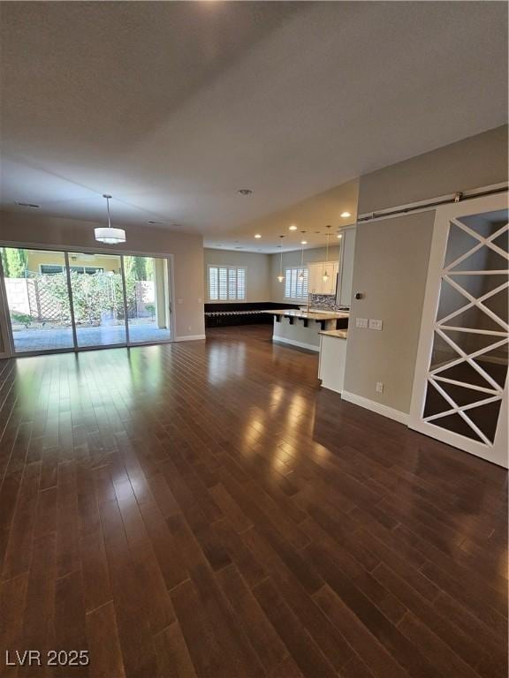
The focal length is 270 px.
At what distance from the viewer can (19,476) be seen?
2.24m

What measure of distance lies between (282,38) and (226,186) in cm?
250

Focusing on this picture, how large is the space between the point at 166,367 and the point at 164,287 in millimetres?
3234

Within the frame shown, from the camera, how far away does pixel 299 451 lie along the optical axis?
2.62 meters

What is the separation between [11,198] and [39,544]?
17.2ft

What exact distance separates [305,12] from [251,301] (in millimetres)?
10823

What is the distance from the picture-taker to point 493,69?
1.72m

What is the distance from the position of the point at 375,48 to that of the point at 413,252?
1.84 m

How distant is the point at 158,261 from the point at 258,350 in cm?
379

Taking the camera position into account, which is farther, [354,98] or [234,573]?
[354,98]

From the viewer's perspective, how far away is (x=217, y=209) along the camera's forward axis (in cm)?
510

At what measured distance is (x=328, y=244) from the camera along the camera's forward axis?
30.2 ft

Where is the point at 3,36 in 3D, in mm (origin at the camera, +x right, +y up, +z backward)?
(-1413, 1707, -1528)

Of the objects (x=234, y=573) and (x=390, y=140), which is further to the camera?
(x=390, y=140)

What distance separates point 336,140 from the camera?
2582 mm

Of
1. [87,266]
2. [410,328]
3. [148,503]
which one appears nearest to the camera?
[148,503]

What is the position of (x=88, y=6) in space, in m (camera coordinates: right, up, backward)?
(-0.84, 1.68, -1.37)

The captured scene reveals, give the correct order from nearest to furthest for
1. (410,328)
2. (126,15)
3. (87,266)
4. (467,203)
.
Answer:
(126,15)
(467,203)
(410,328)
(87,266)

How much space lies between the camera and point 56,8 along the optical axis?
138 centimetres

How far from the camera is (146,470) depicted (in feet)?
7.62

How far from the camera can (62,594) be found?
4.53 ft

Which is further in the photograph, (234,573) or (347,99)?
(347,99)

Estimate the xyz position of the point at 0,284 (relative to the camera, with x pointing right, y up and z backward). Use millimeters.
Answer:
(-5053, 1081, -5391)
